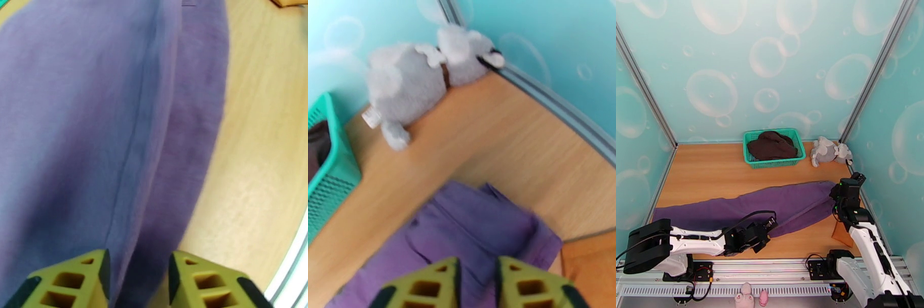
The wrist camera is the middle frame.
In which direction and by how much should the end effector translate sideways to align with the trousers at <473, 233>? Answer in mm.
8 mm left
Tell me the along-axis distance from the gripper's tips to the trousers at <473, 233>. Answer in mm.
about 117 mm
